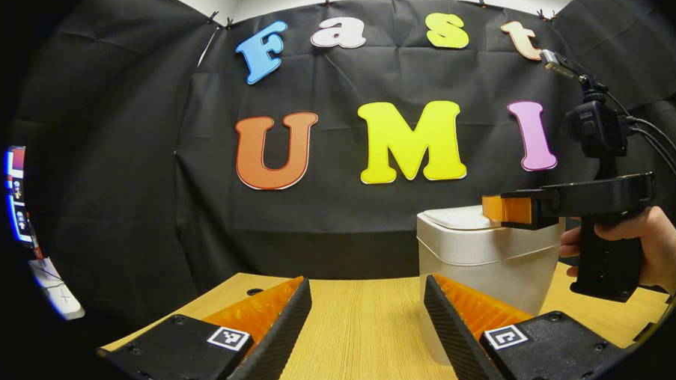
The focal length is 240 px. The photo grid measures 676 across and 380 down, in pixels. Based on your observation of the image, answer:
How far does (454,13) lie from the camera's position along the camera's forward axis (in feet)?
2.177

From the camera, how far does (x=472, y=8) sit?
64.3cm

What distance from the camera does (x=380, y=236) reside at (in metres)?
0.691

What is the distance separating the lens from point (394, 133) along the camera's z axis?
2.383ft

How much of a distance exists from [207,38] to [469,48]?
45.18 inches

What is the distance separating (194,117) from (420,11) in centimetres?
102.9

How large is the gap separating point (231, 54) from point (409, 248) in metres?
1.109

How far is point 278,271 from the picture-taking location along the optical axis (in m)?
0.747

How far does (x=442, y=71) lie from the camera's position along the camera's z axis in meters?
0.695

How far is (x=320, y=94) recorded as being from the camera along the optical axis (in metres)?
0.768

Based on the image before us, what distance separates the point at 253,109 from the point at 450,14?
3.049ft

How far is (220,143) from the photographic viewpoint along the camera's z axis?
0.790m

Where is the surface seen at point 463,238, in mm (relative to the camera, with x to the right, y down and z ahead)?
(131, 62, 226)

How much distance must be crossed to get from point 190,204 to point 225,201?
5.89 inches

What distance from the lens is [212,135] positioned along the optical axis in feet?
2.569

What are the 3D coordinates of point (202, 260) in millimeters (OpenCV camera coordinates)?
(-521, 303, 766)

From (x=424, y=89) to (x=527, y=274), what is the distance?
0.728 m

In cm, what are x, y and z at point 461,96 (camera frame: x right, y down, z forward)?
(41.8, -36.7, 68.7)
